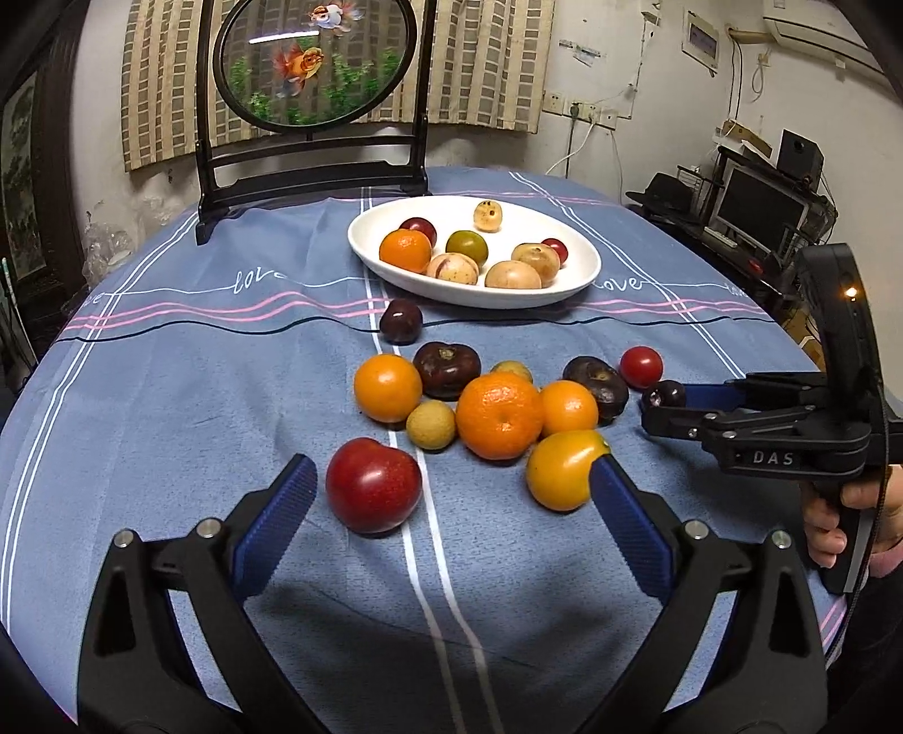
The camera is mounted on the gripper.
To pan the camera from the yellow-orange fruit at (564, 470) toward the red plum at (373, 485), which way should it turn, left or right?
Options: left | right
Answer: left
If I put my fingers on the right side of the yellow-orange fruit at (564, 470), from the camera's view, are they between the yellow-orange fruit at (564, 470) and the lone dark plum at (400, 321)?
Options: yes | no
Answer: no
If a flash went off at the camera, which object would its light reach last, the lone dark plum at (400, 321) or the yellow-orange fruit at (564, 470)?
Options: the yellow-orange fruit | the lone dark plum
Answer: the lone dark plum
